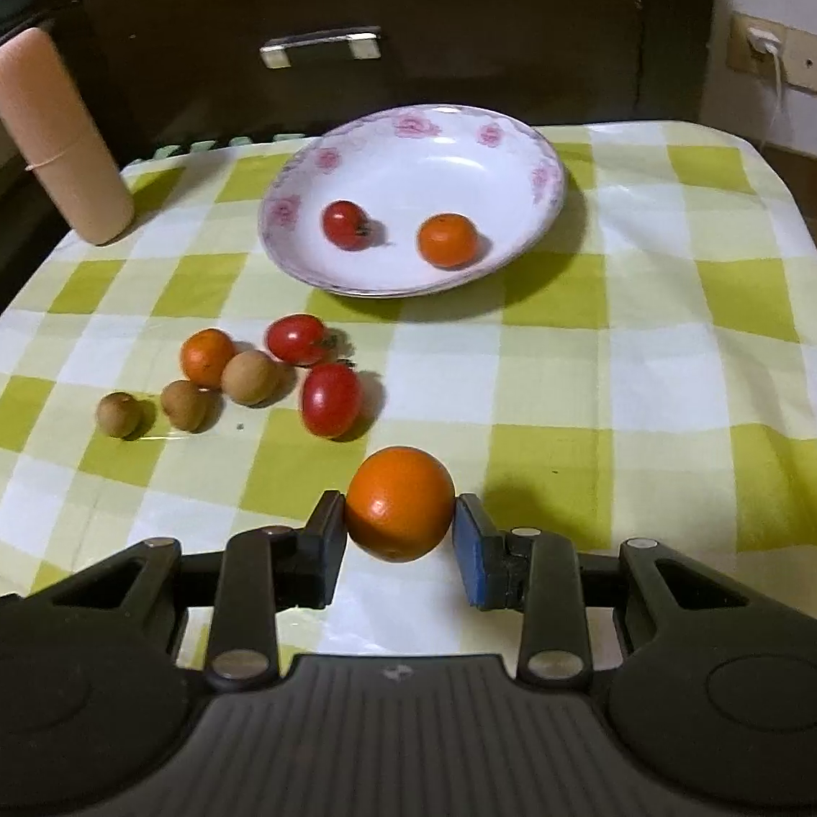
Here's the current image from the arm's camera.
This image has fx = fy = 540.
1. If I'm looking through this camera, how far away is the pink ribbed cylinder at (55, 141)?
30.2 centimetres or so.
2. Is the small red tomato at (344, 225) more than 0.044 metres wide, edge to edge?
No
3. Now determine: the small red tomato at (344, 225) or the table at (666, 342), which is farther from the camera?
Probably the small red tomato.
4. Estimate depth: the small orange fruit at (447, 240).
27.9 centimetres from the camera.
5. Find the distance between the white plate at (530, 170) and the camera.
About 30.9 centimetres from the camera.
